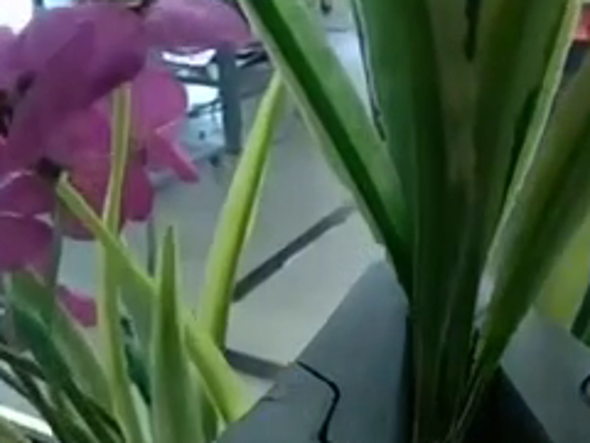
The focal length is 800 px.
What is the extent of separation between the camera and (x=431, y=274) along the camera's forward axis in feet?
0.272

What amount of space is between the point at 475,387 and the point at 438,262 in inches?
0.53

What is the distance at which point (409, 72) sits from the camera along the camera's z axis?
0.076 meters

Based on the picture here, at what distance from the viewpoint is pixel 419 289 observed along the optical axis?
0.277 ft

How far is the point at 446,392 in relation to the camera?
0.283 ft

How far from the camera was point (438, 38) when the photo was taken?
75 mm

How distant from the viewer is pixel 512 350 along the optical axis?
0.258ft

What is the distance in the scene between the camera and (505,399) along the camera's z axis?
0.243 ft

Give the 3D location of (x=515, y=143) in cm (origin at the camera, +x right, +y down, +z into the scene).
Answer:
(2.2, -0.8, 8.0)

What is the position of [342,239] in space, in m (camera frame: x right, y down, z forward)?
(0.157, 0.055, 2.549)

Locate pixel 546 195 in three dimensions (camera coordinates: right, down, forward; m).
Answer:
(0.026, -0.003, 0.079)

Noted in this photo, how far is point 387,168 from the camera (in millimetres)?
83

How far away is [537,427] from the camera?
2.60 inches
